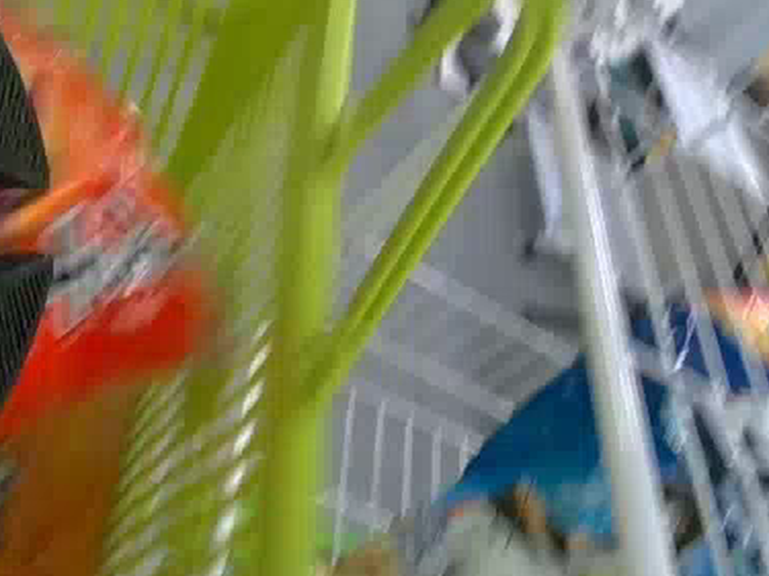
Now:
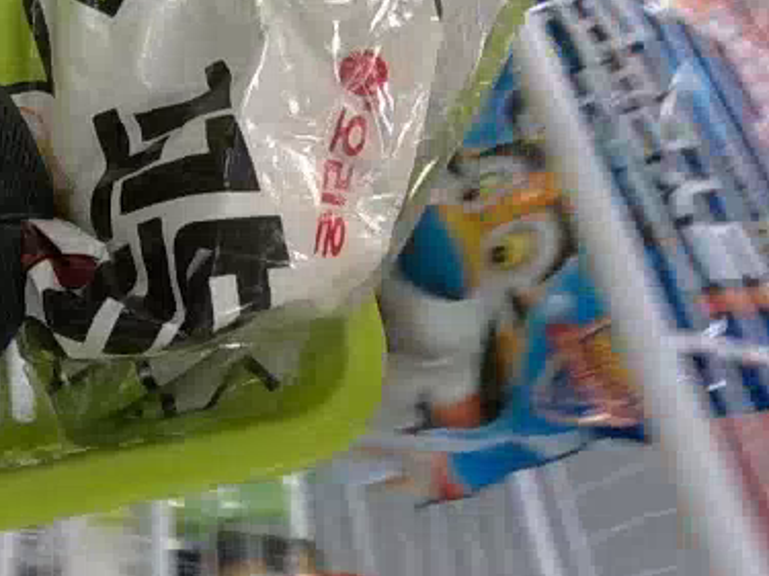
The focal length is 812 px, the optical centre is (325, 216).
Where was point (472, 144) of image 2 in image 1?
[586, 529]
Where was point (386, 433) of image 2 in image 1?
out of view
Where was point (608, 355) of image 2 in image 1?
out of view
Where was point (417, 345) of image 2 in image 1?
out of view
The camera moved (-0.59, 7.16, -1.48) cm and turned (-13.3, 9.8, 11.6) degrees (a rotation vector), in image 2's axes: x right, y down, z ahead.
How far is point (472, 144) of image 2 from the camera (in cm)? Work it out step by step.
In image 1: (586, 529)
Lens distortion: small
Corrected for the turn = (586, 529) rotated by (13.3, -9.8, -11.6) degrees = (464, 280)
Disparity in y = 280 - 144 = 136 px
Pixels from centre = 280 - 216 = 64 px
Depth = (focal length · move down - pixels from centre · move ahead) / disparity = (812 · 7.16 - 64 · (-1.48)) / 136 = (5813.92 - (-94.72)) / 136 = 5908.64 / 136 = 43.4 cm
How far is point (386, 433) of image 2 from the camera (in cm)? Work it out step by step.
In image 1: out of view, so can't triangulate
Depth ≈ 41.3 cm
